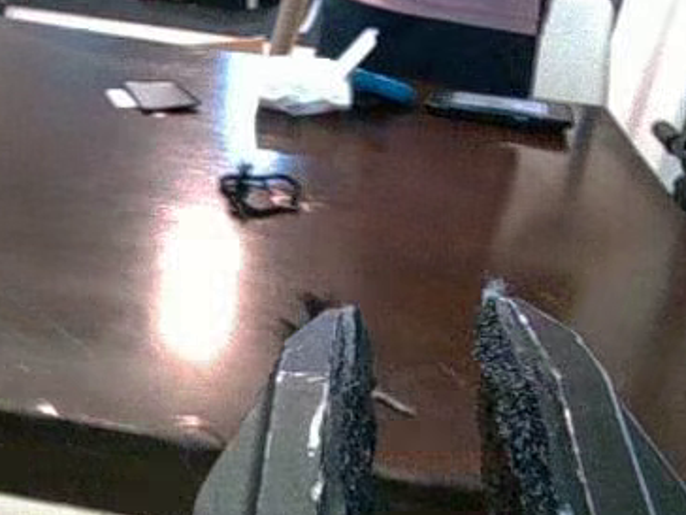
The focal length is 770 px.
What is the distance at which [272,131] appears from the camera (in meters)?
0.71

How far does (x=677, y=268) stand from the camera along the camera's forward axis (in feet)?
1.85

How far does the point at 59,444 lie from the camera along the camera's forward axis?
33.8 centimetres

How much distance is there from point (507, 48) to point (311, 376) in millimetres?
968

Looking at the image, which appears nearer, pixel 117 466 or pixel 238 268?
pixel 117 466

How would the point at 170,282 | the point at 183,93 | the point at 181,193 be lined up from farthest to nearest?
the point at 183,93, the point at 181,193, the point at 170,282

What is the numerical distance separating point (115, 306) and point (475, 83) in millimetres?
710

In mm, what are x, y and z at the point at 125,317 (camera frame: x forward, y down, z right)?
(402, 31, -114)

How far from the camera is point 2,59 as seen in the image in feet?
2.75

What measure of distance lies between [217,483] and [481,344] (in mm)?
40

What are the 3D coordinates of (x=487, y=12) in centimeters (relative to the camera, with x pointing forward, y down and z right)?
(96.8, -31.1, 18.2)

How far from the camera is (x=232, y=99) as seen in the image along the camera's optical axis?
2.579ft

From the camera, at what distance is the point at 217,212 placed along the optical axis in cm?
53.1

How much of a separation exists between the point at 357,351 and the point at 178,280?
0.36m

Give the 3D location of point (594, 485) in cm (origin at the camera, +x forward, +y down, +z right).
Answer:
(7.2, 2.1, 2.3)

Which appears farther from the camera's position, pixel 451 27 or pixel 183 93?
pixel 451 27

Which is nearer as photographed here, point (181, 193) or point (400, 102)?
point (181, 193)

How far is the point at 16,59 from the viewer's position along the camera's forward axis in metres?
0.84

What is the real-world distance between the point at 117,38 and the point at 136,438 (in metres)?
0.72

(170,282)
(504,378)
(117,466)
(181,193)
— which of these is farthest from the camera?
(181,193)

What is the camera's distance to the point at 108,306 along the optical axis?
1.343 ft

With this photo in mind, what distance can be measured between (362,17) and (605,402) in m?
0.99

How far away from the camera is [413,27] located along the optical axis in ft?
3.26
